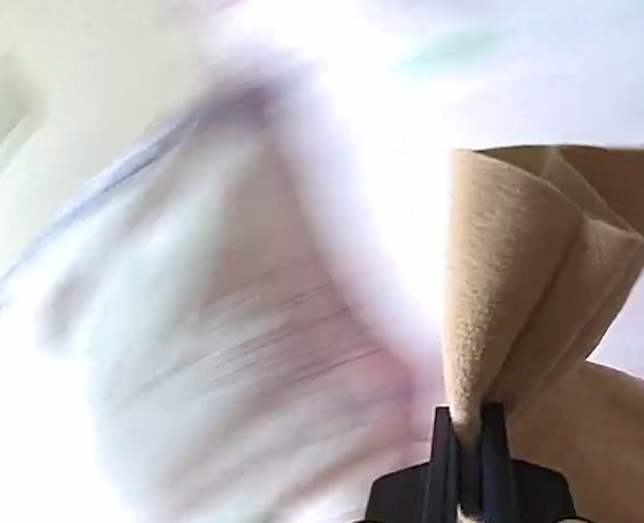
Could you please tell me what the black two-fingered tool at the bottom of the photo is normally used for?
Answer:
It is normally used for gripping and holding objects.
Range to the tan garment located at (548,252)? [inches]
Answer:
~4.2 inches
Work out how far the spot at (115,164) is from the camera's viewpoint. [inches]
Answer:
~15.7 inches
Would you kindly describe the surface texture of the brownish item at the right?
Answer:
Soft, matte and slightly fuzzy
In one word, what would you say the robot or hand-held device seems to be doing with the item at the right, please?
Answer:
Grasping
